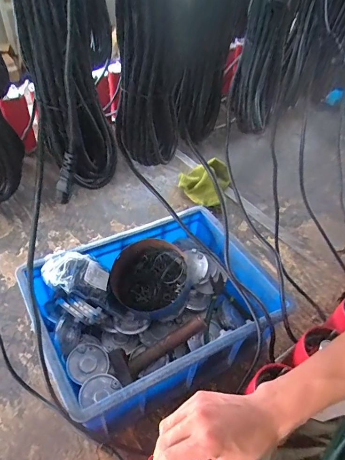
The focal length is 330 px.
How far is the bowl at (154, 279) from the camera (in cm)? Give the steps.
Edges: (108, 282), (191, 281)
True span across the line of sight ≈ 15.9 cm
Span in the image = √((191 − 108)² + (282 − 281)²) = 83 px
Depth = focal length × true span ÷ span in the image = 330 × 15.9 ÷ 83 = 63.2 cm
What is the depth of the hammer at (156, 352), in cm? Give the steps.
Edges: (111, 366), (205, 326)
True span across the line of sight ≈ 18.1 cm
Span in the image = √((205 − 111)² + (366 − 326)²) = 102 px
Depth = focal length × true span ÷ span in the image = 330 × 18.1 ÷ 102 = 58.6 cm
